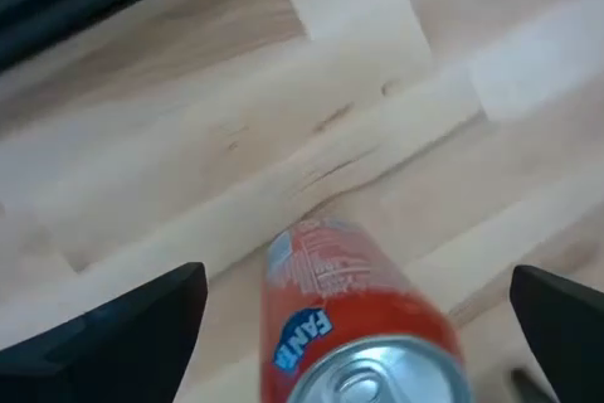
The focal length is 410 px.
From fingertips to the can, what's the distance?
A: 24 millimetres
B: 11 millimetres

A

